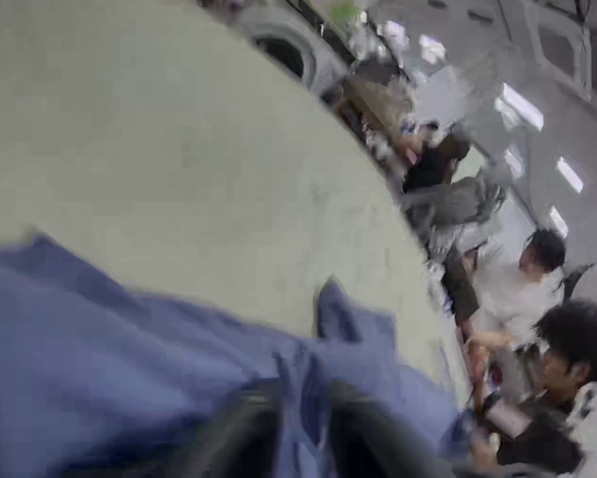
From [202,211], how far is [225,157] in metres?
0.076

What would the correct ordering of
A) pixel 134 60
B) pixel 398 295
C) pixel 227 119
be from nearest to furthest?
pixel 134 60 < pixel 227 119 < pixel 398 295

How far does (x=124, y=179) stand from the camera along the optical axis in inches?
5.13

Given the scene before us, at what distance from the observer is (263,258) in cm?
19.8

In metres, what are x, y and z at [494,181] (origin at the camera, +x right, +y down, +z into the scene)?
(1.121, -0.356, 1.249)

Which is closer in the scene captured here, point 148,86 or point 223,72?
point 148,86

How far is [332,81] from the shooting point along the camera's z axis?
1260 millimetres

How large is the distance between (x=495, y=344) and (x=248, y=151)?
1258 millimetres

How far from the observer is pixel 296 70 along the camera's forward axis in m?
1.202

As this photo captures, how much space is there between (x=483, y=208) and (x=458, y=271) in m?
0.625

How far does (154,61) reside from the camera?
208 mm

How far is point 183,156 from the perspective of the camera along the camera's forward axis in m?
0.180

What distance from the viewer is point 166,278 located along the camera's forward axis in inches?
4.95

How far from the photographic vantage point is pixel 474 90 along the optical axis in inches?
205.78

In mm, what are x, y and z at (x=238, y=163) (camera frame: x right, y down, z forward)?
(-55, -70, 237)

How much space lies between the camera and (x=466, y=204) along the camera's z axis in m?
1.342

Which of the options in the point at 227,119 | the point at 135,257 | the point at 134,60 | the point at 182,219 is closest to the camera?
the point at 135,257

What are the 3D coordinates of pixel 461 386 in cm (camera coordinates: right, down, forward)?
(40.2, 35.3, 50.6)

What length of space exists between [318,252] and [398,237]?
50.5 cm

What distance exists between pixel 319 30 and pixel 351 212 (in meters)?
1.104

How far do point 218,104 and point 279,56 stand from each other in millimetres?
1150

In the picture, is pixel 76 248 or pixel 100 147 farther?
pixel 100 147

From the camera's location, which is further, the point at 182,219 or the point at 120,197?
the point at 182,219
